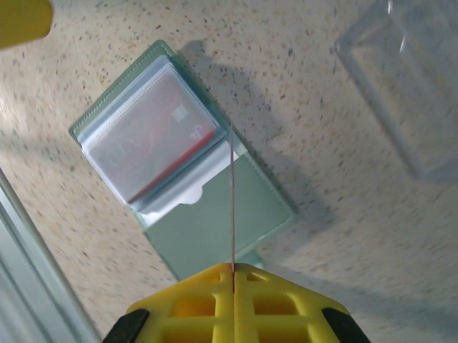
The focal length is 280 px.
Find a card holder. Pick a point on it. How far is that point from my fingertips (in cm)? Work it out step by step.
Where the fingertips would meet: pixel (234, 278), depth ≈ 9.3 cm
Card holder: pixel (183, 217), depth ≈ 20.8 cm
Forward = object depth - fingertip depth = 20.8 - 9.3 = 11.5 cm
Right of the fingertips ≈ -3.6 cm
Down from the fingertips ≈ -0.2 cm
Straight-line distance = sqrt(forward^2 + right^2 + down^2) = sqrt(11.5^2 + (-3.6)^2 + (-0.2)^2) = 12.1 cm
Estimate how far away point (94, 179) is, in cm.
22.7
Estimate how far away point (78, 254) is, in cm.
23.9
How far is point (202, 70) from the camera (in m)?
0.200
